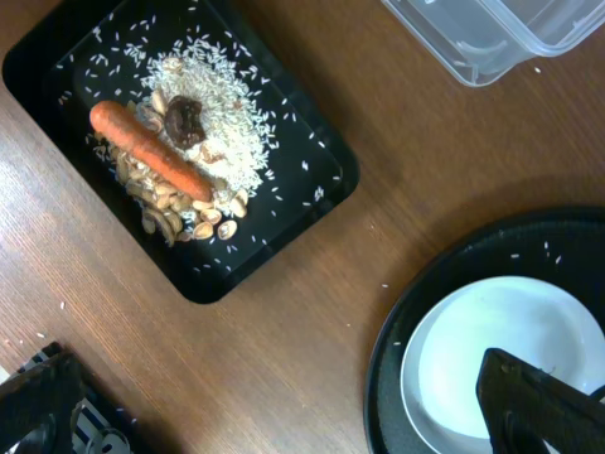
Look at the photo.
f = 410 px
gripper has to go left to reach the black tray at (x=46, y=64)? Yep
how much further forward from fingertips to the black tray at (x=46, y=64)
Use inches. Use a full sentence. Moving straight along its axis, the tool tip reaches the level of the black tray at (x=46, y=64) after 12.6 in.
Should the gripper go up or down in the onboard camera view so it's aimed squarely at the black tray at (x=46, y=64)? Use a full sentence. The gripper, to aim squarely at the black tray at (x=46, y=64), must move in the image up.
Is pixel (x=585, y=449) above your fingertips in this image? Nope.
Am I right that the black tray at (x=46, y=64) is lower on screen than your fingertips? Nope.
